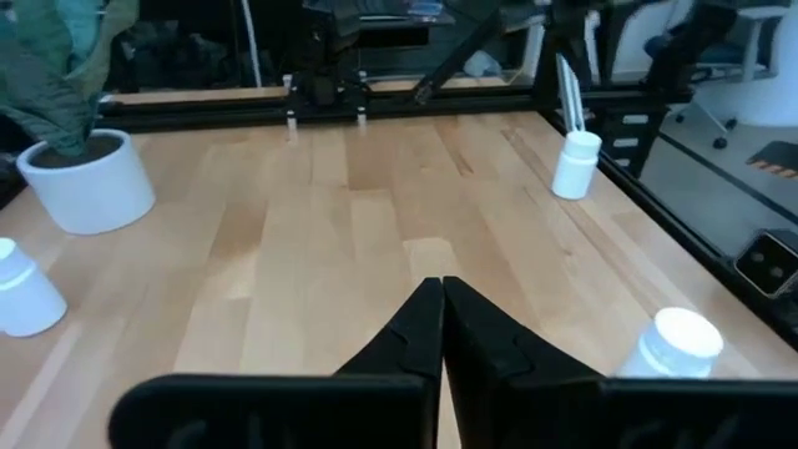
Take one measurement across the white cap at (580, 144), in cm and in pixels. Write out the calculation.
Physical span ≈ 3.7 cm
Opposite edges: (564, 144), (600, 144)
Apparent span = 600 − 564 = 36 px
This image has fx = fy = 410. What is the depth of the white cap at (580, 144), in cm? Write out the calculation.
Depth = focal length × physical span / apparent span = 410 × 3.7 / 36 = 42.1 cm
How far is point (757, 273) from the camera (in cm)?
33.7
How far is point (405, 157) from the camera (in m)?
0.547
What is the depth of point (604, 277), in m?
0.370
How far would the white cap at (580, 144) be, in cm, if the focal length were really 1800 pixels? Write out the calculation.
Depth = focal length × physical span / apparent span = 1800 × 3.7 / 36 = 185.0 cm
